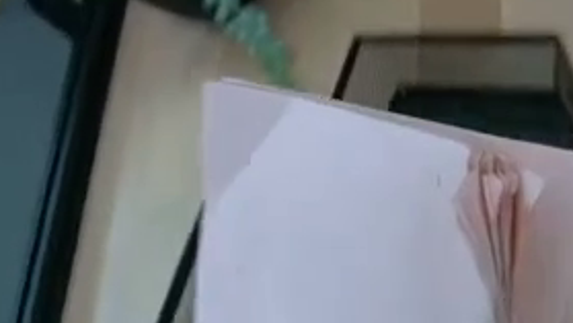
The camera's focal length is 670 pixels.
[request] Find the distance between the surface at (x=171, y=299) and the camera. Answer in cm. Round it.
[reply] 26 centimetres
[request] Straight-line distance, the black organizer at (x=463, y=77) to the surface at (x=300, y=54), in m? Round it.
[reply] 0.13 metres
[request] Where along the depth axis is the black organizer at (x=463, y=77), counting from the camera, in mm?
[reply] 306 millimetres
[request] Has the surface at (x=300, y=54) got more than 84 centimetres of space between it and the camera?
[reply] nope
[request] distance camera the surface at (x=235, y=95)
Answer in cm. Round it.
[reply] 14 centimetres
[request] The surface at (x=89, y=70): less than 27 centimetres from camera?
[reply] nope
